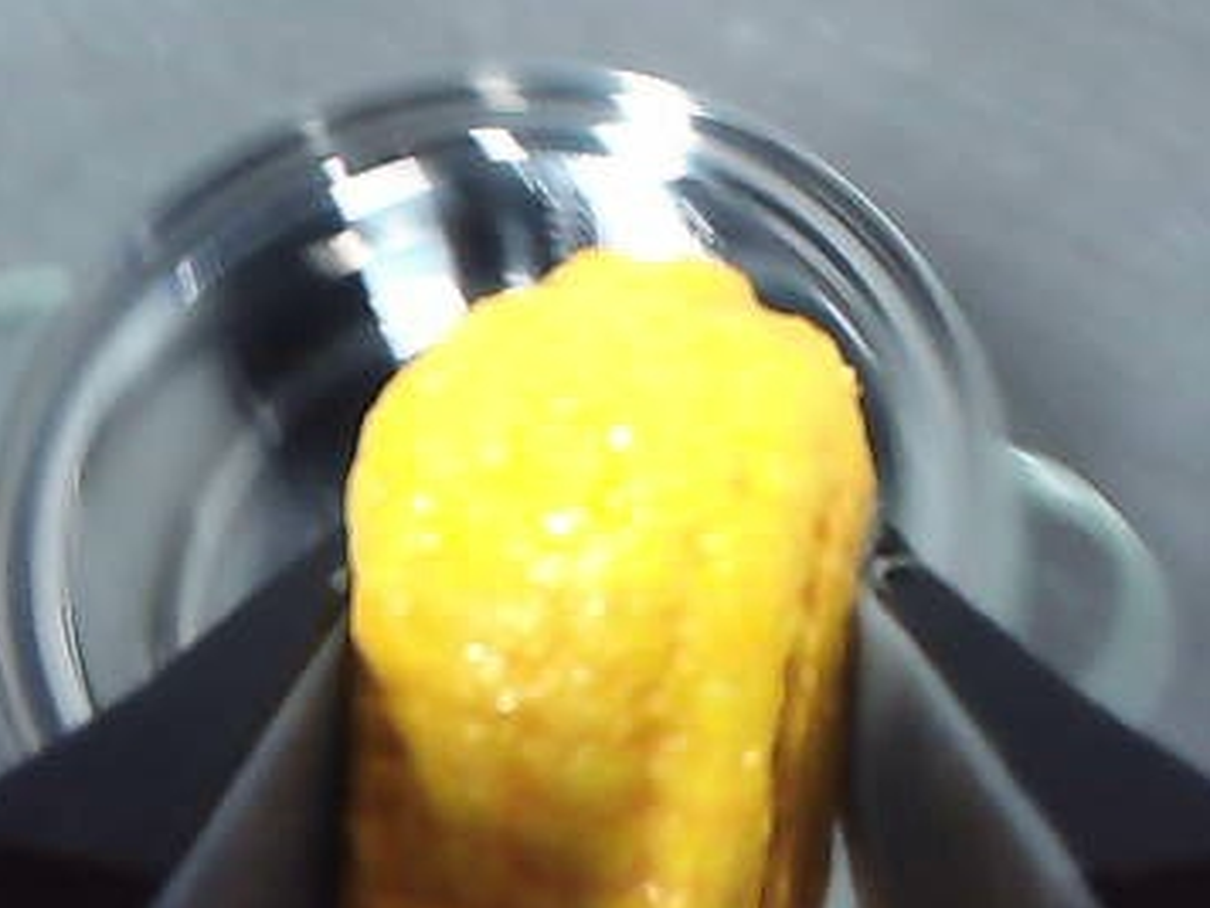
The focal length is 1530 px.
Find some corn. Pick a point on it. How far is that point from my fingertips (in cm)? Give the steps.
Where the fingertips would meet: at (603, 553), depth ≈ 13.4 cm
Corn: at (613, 501), depth ≈ 10.0 cm
Ahead = object depth - fingertip depth = 10.0 - 13.4 = -3.4 cm
Right of the fingertips ≈ 0.1 cm
Down from the fingertips ≈ -1.0 cm
Total distance = sqrt(ahead^2 + right^2 + down^2) = sqrt((-3.4)^2 + 0.1^2 + (-1.0)^2) = 3.5 cm
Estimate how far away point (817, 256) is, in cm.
39.5
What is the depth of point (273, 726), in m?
0.087
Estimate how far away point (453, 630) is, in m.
0.097
